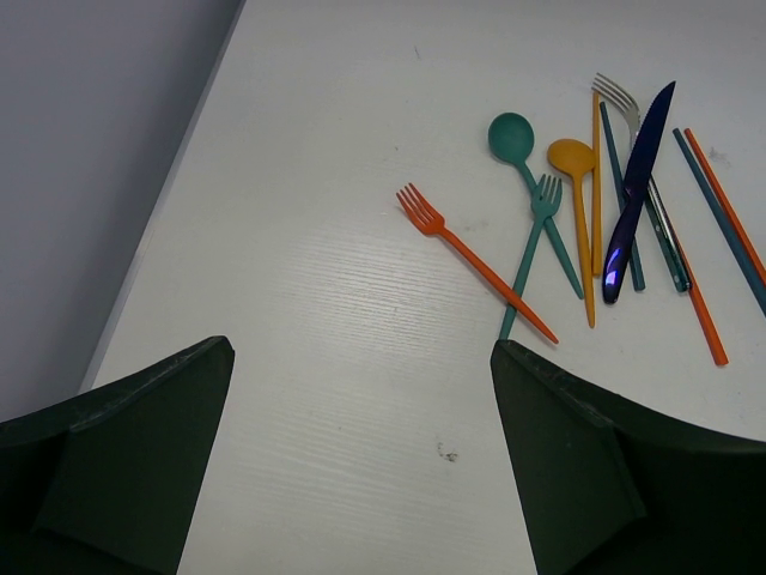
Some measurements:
In the camera's view, which way, left or right, should the metal fork at (613, 92) be pushed to move it toward the gripper?
Answer: left
After the wrist spins the camera half a turn around its viewing axis, where would the orange fork at (419, 210) be relative to the metal fork at (613, 92): right or left?
Answer: right
If the orange fork at (419, 210) were turned to face the teal fork at (546, 198), would it be facing to the right or left in the photo?
Answer: right
